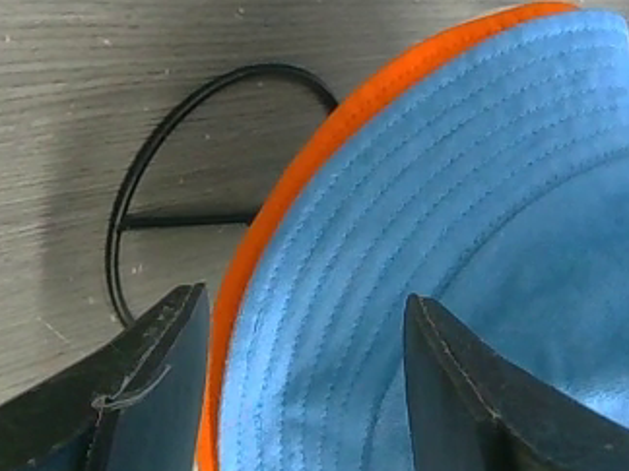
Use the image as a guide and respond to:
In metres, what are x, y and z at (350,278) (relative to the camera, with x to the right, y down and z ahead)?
(0.010, 0.012, 0.223)

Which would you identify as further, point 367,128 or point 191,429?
point 367,128

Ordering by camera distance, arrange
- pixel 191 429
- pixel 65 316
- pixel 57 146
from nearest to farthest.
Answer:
pixel 191 429 → pixel 57 146 → pixel 65 316

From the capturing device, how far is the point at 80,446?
74 mm

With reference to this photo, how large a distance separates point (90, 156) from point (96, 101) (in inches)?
0.81

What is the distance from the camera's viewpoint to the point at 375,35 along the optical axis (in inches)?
14.35

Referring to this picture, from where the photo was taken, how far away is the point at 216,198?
1.096 feet

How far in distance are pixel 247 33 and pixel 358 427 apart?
0.166 metres

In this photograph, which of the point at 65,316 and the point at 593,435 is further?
the point at 65,316

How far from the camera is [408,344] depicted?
140mm

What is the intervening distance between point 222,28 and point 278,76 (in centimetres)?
4.1

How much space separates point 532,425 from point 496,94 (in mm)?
168

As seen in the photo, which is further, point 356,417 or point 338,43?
point 338,43

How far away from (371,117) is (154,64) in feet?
0.302

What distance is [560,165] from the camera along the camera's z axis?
22.7 cm

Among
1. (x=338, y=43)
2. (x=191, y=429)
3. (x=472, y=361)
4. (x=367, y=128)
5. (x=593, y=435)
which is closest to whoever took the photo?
(x=593, y=435)

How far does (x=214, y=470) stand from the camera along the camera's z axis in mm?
245

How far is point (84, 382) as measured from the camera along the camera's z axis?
9.6cm

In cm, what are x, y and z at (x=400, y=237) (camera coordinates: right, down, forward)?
(2.5, 0.0, 22.1)

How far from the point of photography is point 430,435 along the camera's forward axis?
0.116 metres

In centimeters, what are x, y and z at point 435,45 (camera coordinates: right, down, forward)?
(3.9, -6.2, 24.5)

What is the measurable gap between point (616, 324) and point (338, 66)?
202 millimetres

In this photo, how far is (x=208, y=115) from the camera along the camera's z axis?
1.016ft
